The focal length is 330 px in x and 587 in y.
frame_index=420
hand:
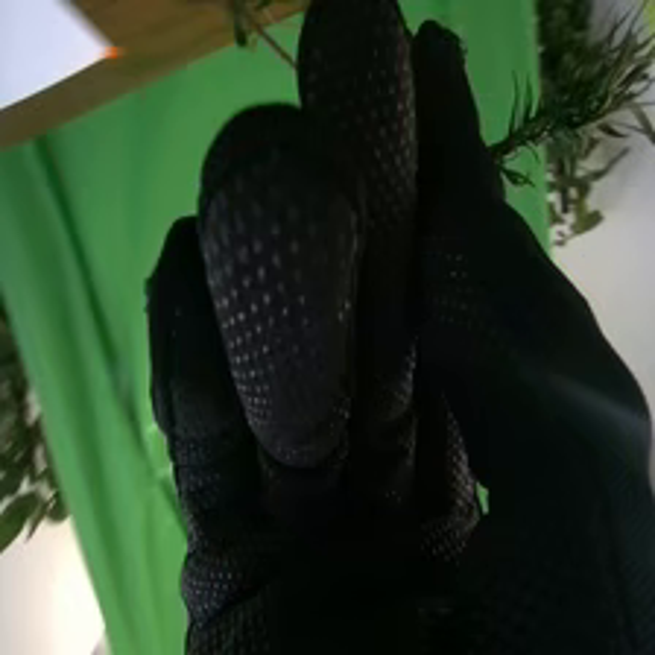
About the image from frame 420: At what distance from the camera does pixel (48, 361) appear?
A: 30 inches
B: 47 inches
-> B
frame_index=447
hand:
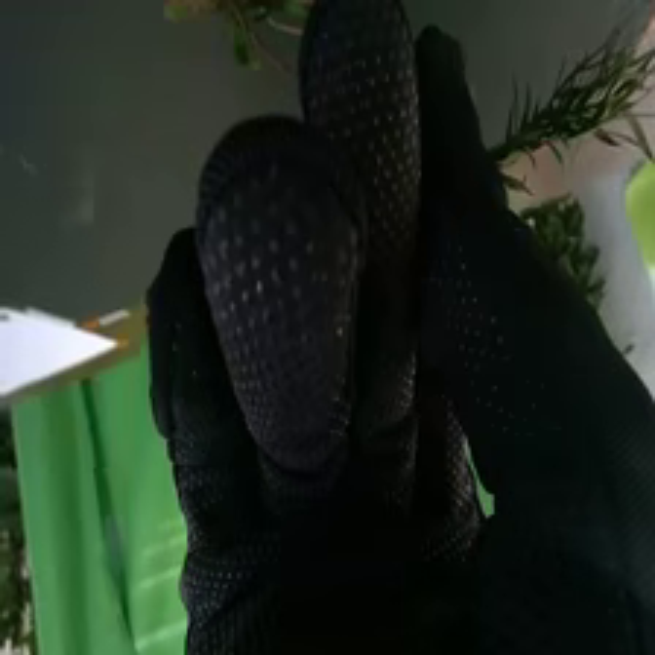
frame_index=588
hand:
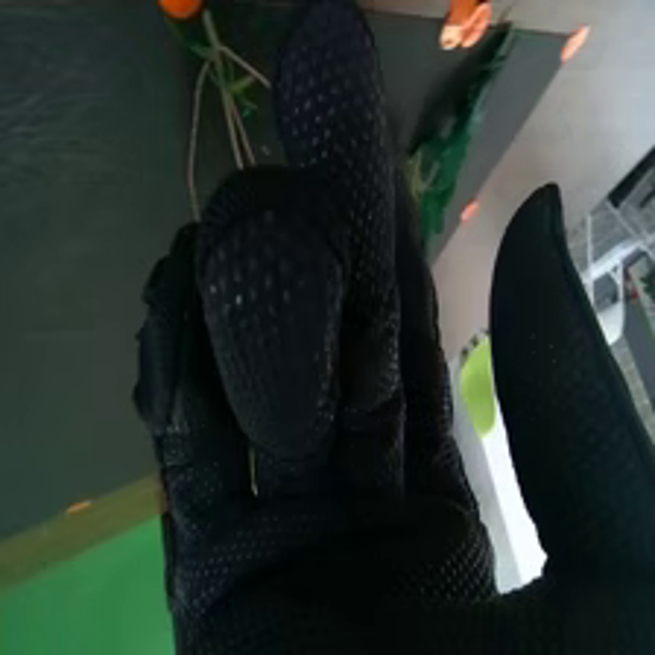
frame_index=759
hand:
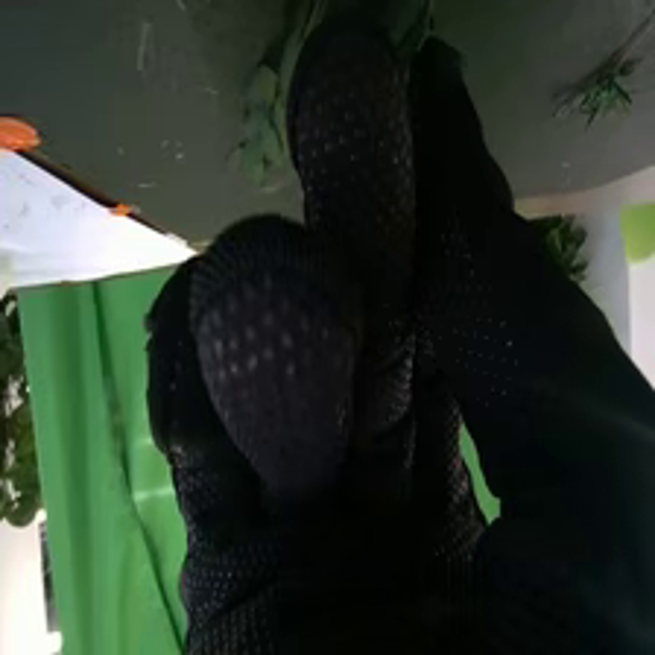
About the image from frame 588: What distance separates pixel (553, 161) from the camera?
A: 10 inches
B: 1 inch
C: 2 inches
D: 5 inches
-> A
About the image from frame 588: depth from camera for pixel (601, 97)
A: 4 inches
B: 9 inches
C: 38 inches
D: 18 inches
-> B
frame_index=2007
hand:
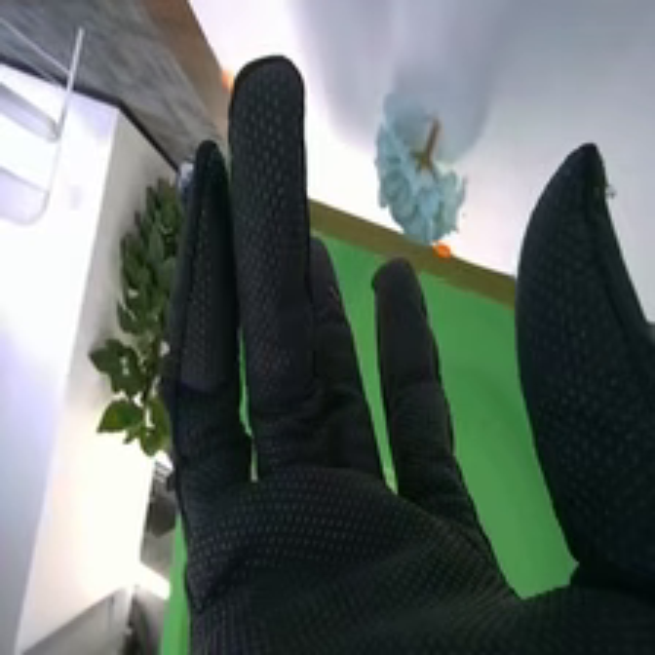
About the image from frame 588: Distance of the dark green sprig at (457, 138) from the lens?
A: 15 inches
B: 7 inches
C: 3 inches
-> B
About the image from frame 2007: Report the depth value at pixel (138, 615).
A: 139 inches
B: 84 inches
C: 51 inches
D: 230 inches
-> A
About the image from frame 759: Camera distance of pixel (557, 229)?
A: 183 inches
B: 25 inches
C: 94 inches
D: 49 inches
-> C
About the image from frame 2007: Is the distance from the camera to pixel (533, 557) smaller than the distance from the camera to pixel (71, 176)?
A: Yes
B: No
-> A
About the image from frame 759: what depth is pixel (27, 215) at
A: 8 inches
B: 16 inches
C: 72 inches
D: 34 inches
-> A
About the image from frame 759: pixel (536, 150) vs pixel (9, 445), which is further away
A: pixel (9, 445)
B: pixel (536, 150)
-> A
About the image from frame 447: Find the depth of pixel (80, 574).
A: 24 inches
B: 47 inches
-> B
